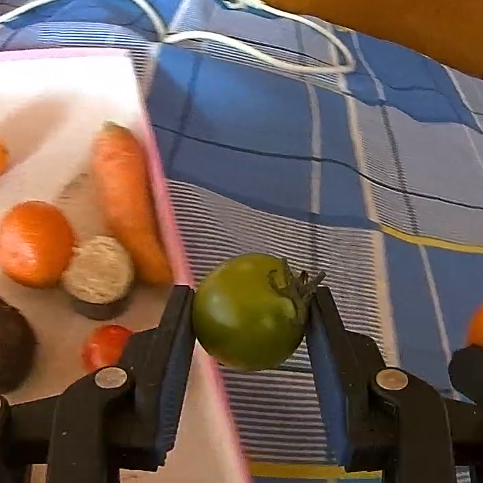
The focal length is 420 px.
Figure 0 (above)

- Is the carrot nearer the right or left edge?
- left
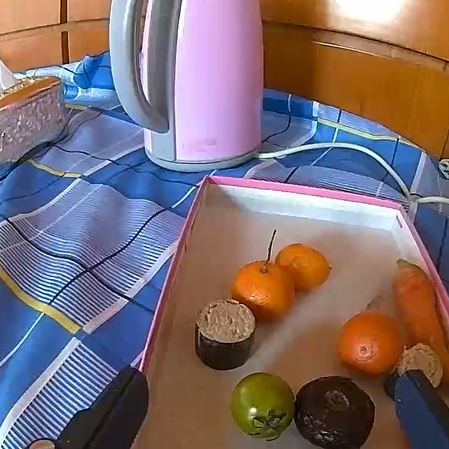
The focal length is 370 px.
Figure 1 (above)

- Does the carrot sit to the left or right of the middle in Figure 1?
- right
